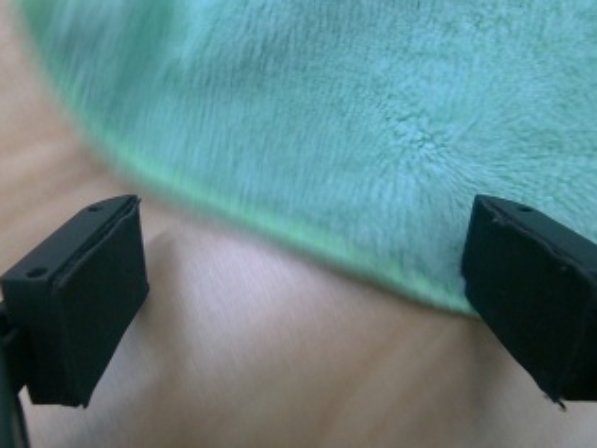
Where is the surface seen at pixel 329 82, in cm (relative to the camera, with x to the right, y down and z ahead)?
(0.8, -3.6, 10.5)

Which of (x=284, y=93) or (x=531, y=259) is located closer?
(x=531, y=259)

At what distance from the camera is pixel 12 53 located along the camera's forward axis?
125 millimetres

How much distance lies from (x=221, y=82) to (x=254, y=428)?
8.3 centimetres

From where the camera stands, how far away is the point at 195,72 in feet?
0.335

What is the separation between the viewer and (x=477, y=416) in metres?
0.095

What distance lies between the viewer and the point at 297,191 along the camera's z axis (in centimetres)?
9.8

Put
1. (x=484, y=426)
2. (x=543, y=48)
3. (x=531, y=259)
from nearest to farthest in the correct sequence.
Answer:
(x=531, y=259)
(x=484, y=426)
(x=543, y=48)

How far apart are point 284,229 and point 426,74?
56mm

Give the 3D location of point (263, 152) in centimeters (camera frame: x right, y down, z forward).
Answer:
(-0.9, -1.8, 10.0)

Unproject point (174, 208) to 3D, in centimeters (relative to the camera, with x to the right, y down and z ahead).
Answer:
(-3.2, -0.4, 10.6)

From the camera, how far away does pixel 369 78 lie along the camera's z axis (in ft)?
0.350

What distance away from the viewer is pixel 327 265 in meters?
0.105

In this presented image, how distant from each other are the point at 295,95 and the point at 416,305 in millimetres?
60

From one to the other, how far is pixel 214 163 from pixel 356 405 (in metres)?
0.066

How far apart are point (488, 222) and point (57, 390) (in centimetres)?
8.3

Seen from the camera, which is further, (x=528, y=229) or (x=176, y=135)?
(x=176, y=135)

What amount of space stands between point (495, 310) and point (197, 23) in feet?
0.314

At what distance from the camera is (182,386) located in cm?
9.5

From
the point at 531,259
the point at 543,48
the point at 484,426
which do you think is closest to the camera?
the point at 531,259

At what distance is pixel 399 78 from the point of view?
108 mm

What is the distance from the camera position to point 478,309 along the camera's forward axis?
0.091 m

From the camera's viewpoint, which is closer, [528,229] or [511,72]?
[528,229]
